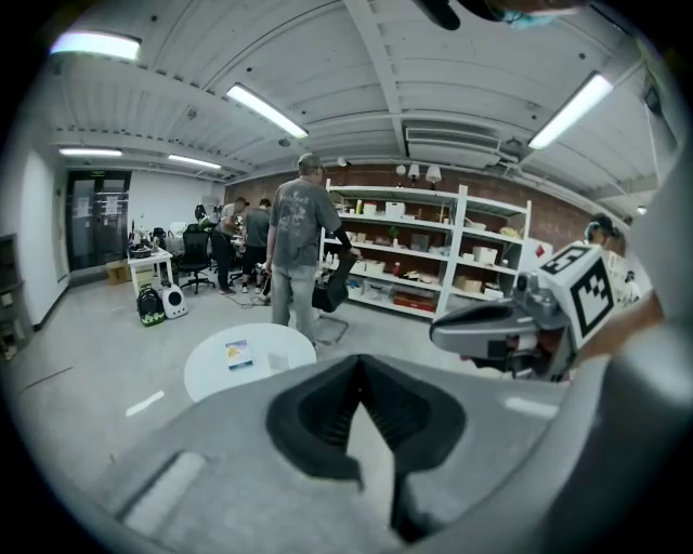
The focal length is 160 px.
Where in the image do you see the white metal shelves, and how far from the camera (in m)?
(433, 254), 2.165 m

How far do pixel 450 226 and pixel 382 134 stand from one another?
6.514 ft

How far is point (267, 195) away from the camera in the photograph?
12.565 feet

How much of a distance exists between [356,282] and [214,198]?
5.46 m

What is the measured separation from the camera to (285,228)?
3.707 ft

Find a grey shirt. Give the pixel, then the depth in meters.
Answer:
(295, 243), 1.141 meters

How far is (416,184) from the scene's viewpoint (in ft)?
7.44

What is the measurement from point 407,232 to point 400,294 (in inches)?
42.45

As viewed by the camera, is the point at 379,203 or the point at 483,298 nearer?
the point at 483,298

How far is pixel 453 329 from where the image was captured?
15.2cm

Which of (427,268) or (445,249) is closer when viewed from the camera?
(445,249)

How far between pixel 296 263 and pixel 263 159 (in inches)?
165.47

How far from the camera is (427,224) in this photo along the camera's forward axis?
2.09 meters

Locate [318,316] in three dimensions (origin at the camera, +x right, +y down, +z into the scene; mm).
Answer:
(-468, 593, 2268)

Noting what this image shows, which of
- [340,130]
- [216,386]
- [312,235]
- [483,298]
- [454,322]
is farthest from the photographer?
[340,130]

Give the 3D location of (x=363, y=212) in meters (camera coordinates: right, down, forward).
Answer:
(0.185, -1.001, 2.518)

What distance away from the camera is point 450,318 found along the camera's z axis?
17.0cm

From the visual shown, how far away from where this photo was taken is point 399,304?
2.58m

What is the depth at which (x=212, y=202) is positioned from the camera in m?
4.11
